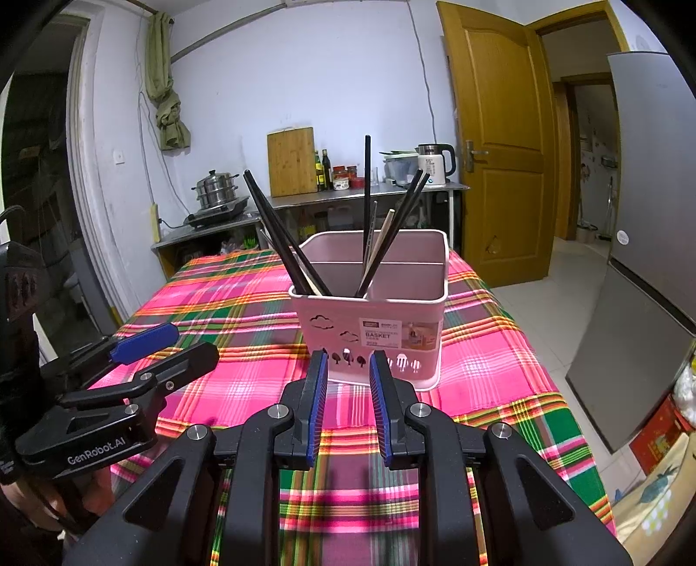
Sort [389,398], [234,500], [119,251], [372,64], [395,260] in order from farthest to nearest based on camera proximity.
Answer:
[372,64] > [119,251] > [395,260] > [389,398] > [234,500]

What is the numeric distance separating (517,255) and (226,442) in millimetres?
1954

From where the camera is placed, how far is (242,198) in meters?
1.473

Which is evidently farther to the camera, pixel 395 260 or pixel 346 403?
pixel 395 260

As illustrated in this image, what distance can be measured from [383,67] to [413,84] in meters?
0.228

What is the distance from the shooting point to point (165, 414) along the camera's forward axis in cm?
25.0

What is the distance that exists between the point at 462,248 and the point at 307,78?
1484mm

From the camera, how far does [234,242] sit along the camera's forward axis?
139.7 cm

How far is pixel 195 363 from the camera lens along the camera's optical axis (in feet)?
0.420

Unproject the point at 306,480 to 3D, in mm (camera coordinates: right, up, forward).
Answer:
(-33, -159, 184)

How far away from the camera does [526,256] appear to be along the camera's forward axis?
1572 millimetres

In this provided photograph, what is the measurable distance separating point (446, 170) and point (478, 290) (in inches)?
44.12

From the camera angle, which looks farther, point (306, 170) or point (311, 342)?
point (306, 170)

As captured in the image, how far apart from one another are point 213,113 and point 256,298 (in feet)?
5.475

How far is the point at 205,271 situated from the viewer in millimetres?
649

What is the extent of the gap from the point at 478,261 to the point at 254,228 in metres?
1.363

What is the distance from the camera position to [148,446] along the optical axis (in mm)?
77

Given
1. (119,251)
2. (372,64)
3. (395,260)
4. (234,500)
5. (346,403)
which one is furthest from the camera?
(372,64)

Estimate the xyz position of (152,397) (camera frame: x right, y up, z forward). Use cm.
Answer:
(-8.7, -4.8, 9.1)

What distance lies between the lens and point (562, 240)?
231.3 centimetres

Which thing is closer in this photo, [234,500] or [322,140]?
[234,500]

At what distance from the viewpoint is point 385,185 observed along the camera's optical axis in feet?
4.806

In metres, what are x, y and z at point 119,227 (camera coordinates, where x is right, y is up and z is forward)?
(-1.181, 0.342, 1.001)
